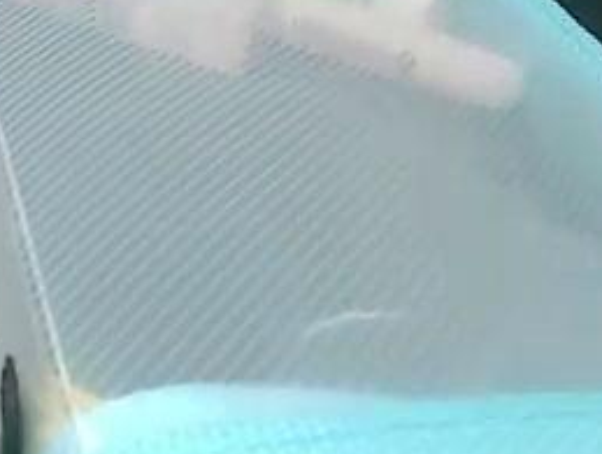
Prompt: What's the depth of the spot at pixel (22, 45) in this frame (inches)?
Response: Estimated at 8.9in.

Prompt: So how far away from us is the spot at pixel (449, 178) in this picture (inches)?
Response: 9.0in or so.

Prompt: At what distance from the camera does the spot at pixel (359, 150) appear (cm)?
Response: It's about 22.8cm away.

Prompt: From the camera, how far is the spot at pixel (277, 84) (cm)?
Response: Its depth is about 23.9cm.

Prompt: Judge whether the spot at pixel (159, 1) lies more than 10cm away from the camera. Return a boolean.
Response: true

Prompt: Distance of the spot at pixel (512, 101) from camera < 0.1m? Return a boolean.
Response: false

